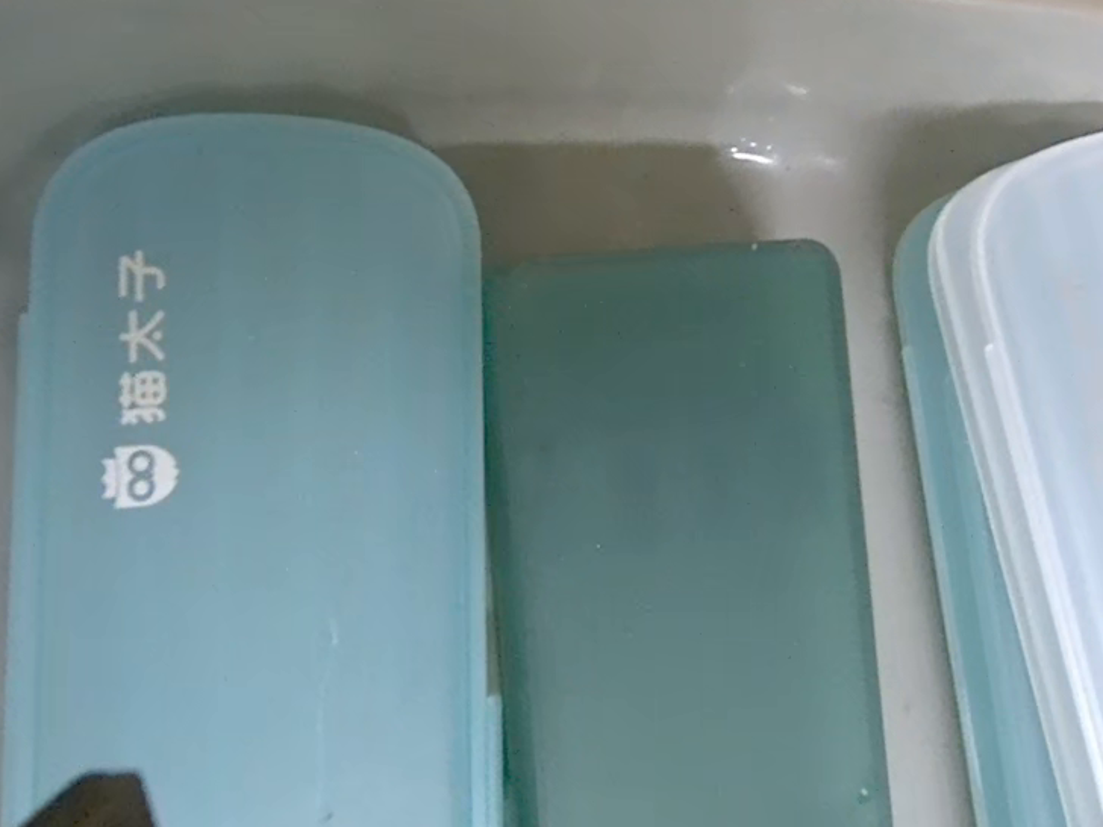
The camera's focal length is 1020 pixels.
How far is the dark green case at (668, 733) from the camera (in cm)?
19.0
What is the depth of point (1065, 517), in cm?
20.1
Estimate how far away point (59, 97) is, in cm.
16.0
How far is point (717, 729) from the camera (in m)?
0.18
